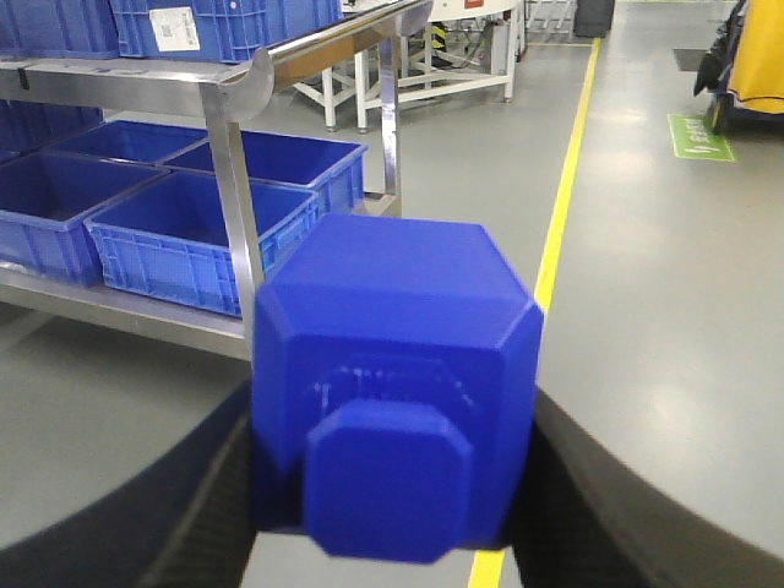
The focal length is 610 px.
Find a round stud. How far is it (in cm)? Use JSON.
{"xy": [392, 366], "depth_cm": 9.0}
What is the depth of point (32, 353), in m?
1.813
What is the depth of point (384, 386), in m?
0.091
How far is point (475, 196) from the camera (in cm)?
270.3
